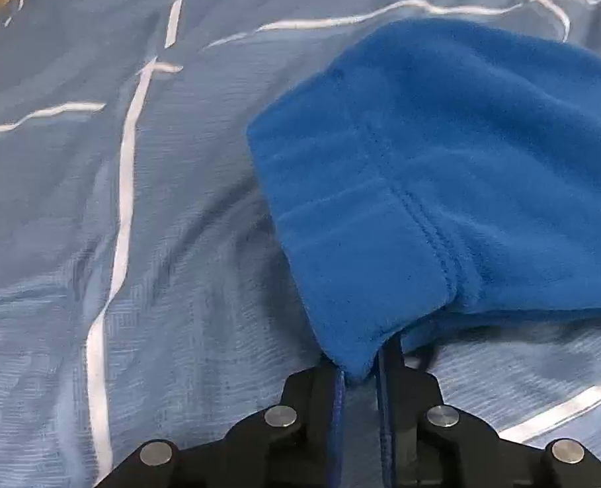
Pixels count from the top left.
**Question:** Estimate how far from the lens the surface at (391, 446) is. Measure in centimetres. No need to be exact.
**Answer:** 7

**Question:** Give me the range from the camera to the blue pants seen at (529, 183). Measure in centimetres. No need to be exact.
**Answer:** 12

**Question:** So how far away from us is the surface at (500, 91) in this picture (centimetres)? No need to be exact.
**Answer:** 12

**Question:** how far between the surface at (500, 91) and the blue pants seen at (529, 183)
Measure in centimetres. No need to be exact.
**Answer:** 3

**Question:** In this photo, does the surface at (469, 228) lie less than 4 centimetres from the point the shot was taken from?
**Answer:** no

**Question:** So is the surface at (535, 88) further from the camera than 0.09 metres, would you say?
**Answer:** yes

